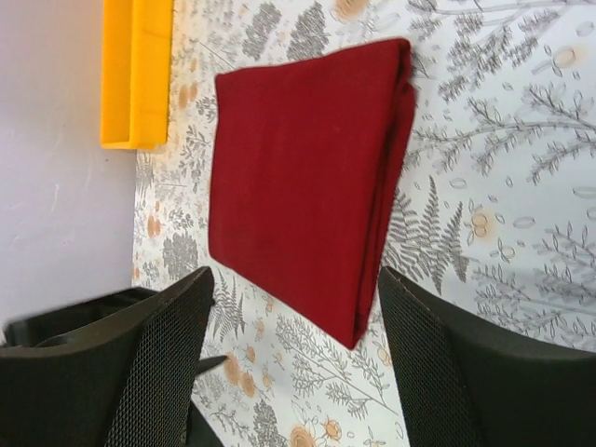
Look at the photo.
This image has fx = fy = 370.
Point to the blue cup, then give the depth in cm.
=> I can't see the blue cup here.
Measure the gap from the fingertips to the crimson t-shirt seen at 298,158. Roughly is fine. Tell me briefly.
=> Looks like 19 cm.
